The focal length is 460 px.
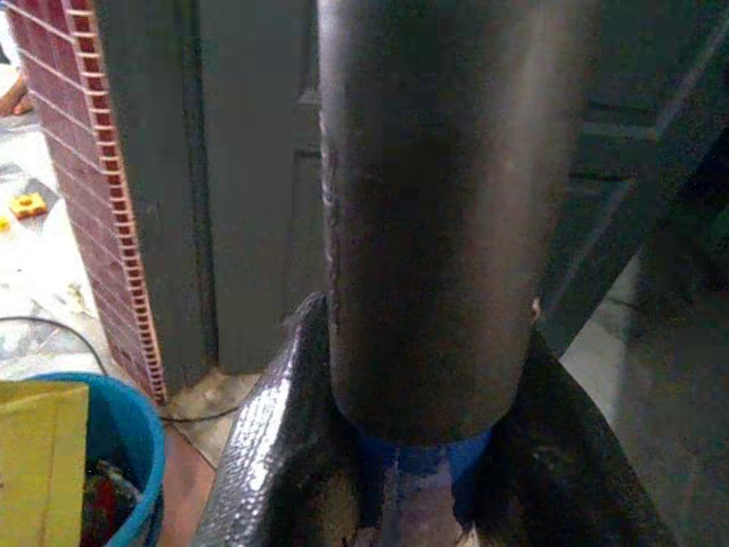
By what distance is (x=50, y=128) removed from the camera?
1.970 ft

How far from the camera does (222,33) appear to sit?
20.46 inches

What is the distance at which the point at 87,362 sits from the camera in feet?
2.97

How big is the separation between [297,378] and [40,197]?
1.44 m

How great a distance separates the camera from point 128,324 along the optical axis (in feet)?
2.52

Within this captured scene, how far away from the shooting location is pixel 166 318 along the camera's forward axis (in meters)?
0.76

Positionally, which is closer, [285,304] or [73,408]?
[73,408]

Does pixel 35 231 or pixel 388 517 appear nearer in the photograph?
pixel 388 517

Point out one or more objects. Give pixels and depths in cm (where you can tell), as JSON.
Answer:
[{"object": "yellow pan", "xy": [40, 457], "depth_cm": 52.0}, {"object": "bucket", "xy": [108, 438]}]

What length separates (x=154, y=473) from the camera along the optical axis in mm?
558

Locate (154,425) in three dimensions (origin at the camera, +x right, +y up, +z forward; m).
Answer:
(-0.275, -0.208, 0.602)

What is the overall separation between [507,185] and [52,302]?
1.17m

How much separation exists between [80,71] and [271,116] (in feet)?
0.69

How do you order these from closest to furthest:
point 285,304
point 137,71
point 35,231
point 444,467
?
point 444,467 < point 137,71 < point 285,304 < point 35,231

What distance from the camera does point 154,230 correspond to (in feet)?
2.09

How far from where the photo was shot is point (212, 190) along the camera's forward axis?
656mm

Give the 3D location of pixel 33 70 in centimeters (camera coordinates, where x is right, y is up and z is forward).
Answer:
(-39.3, 23.3, 54.9)

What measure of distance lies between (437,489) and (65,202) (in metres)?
0.79
